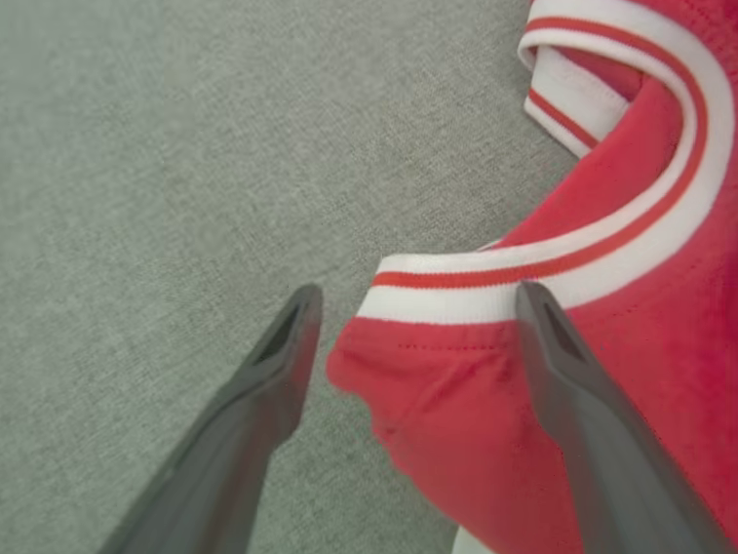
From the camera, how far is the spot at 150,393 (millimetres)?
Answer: I'd estimate 143 millimetres.
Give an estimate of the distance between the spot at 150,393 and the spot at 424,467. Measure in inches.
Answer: Approximately 3.3 inches.
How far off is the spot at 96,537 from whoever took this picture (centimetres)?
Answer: Depth: 13.2 centimetres.
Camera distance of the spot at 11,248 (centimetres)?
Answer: I'd say 16.5 centimetres.
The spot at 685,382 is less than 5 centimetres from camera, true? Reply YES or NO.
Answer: NO
